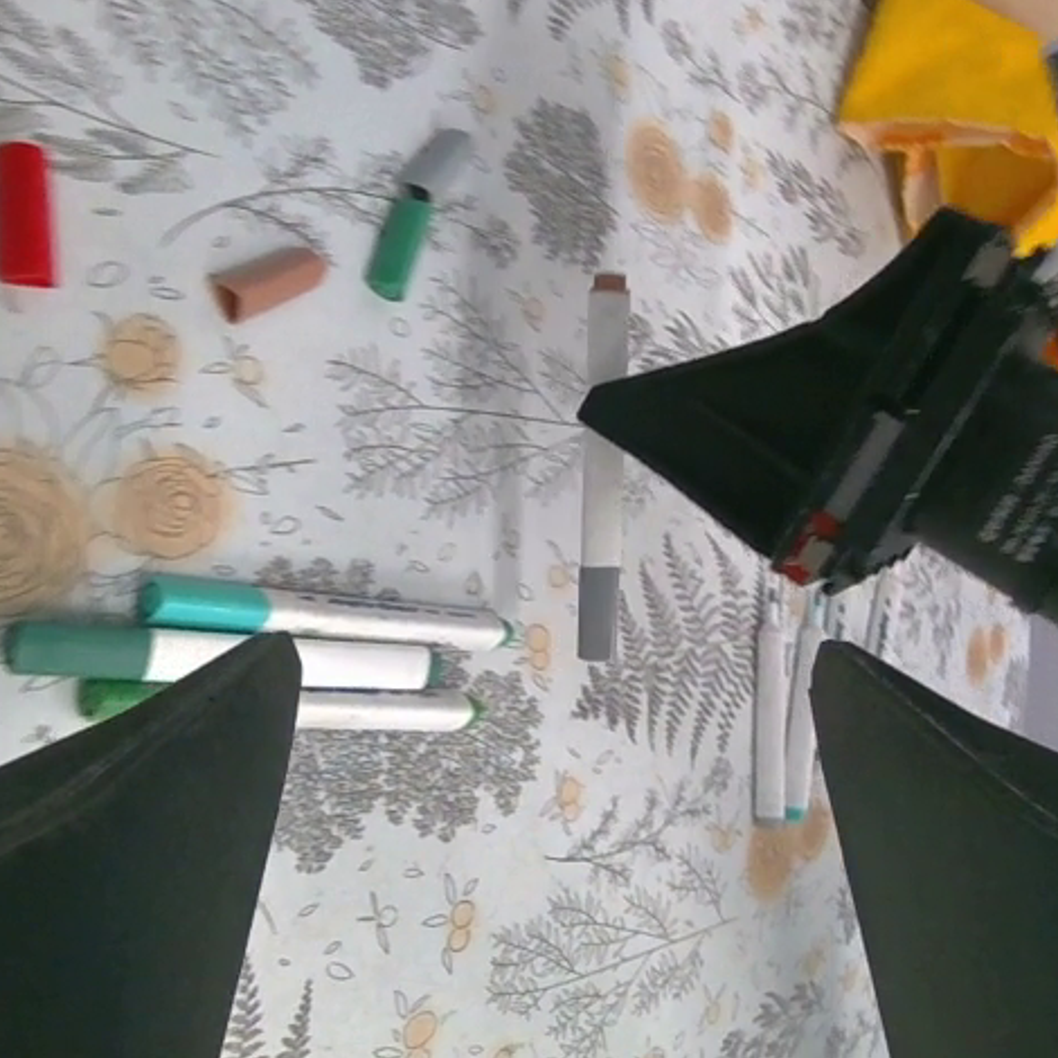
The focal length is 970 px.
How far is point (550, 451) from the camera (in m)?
0.35
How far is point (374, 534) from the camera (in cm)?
29.6
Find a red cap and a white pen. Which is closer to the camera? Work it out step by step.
Red cap: pixel (23, 194), depth ≈ 21.5 cm
White pen: pixel (770, 649), depth ≈ 45.4 cm
Depths: 21.5 < 45.4
Closer to the camera: red cap
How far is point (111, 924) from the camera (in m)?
0.09
